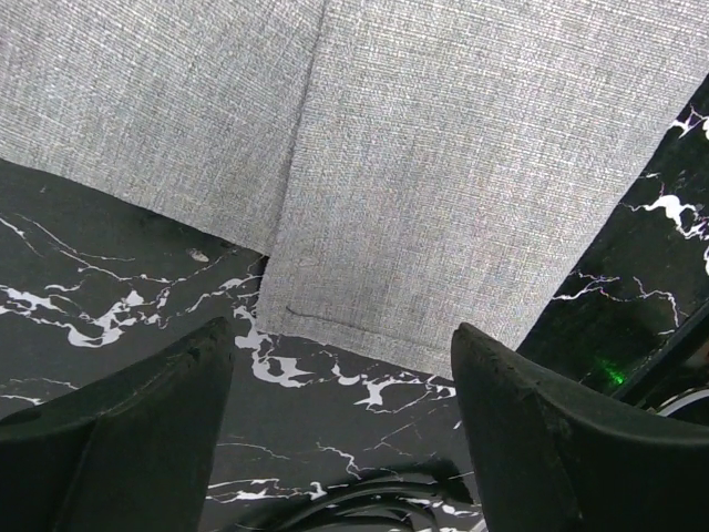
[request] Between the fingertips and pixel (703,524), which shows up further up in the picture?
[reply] the fingertips
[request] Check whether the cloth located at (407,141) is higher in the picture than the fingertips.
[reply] yes
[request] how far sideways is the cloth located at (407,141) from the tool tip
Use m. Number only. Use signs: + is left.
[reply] -0.021
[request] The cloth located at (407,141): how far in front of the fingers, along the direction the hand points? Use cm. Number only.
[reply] 4.9
